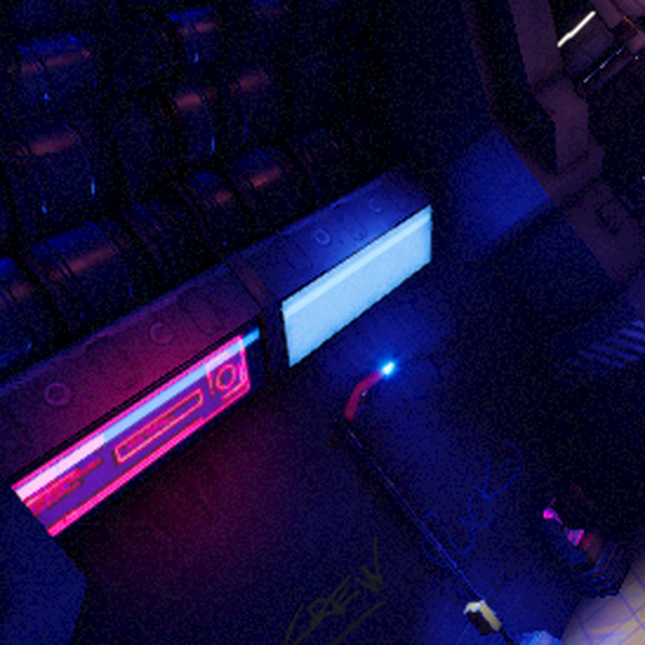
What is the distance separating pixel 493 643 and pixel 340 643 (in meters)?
2.96

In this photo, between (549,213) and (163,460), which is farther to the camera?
(549,213)

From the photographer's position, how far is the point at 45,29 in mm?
10184

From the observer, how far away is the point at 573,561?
13.5 metres

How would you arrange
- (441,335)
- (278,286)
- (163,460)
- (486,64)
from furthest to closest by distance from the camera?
1. (441,335)
2. (486,64)
3. (278,286)
4. (163,460)

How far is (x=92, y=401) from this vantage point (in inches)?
402

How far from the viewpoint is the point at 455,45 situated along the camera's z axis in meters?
13.3

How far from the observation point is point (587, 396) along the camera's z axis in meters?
14.9

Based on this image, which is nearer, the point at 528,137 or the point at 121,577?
the point at 121,577

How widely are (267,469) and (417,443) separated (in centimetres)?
300

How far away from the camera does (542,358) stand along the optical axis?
1543 cm

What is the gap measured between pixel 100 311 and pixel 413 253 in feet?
20.7

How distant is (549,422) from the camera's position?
15372mm

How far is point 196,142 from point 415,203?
465cm

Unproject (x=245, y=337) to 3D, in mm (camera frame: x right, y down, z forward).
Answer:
(-1045, 200, 11973)

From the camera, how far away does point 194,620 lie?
10.8 m

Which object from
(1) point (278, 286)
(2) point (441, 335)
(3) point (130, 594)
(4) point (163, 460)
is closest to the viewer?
(3) point (130, 594)

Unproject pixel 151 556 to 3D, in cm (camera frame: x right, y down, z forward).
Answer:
(-213, 309, 1092)

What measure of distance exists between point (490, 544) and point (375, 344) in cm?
422

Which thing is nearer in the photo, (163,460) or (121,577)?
(121,577)

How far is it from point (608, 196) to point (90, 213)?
9.97 m

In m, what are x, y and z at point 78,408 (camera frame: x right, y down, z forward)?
(-2.85, 1.01, 10.11)

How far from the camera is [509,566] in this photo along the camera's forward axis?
537 inches
